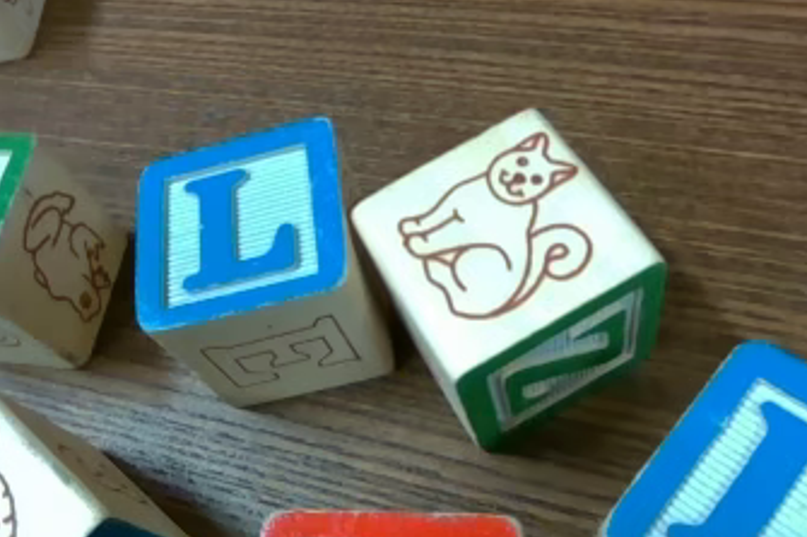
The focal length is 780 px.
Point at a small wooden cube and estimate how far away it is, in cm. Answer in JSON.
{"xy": [521, 266], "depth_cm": 9.9}
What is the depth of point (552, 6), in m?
0.156
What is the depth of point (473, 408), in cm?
10.4
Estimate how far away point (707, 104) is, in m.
0.139
